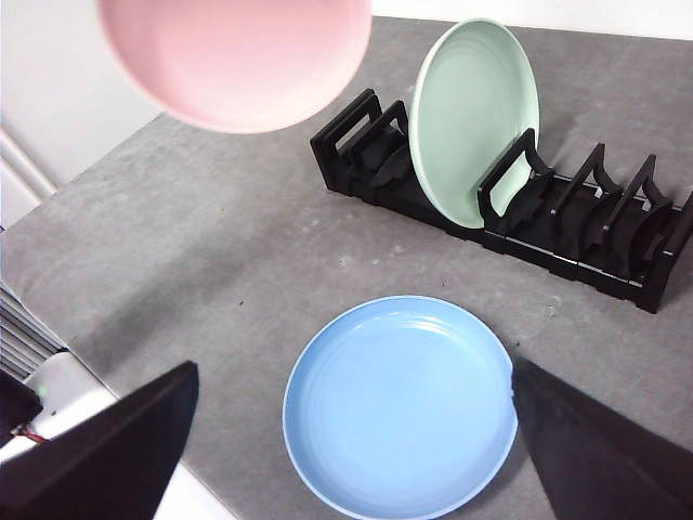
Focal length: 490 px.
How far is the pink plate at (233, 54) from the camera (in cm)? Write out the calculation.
True size ≈ 16.9 cm
Opposite edges: (123, 67), (357, 67)
Size in the image = 357 - 123 = 234 px
Depth = focal length * true size / size in the image = 490 * 16.9 / 234 = 35.4 cm
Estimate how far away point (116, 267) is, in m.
0.656
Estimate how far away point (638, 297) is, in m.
0.428
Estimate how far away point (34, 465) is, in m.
0.076
